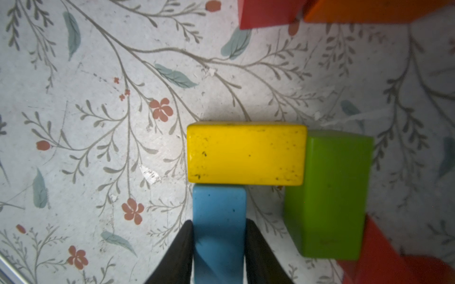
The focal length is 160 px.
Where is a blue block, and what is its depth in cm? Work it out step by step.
Position in the image: (219, 206)
Edge pixels: (193, 234), (245, 235)
Size in pixels = sqrt((245 - 193)^2 + (235 - 234)^2) = 52 px
Physical size: about 2.7 cm
Distance = focal length * physical size / size in pixels = 160 * 2.7 / 52 = 8.3 cm
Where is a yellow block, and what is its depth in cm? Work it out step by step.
Position in the image: (246, 153)
Edge pixels: (187, 151), (305, 154)
Size in pixels = sqrt((305 - 187)^2 + (154 - 151)^2) = 118 px
Physical size: about 5.7 cm
Distance = focal length * physical size / size in pixels = 160 * 5.7 / 118 = 7.7 cm
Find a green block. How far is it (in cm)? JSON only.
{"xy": [330, 197], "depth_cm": 7.7}
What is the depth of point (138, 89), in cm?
10.5
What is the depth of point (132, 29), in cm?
9.9
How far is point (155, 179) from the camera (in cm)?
11.3
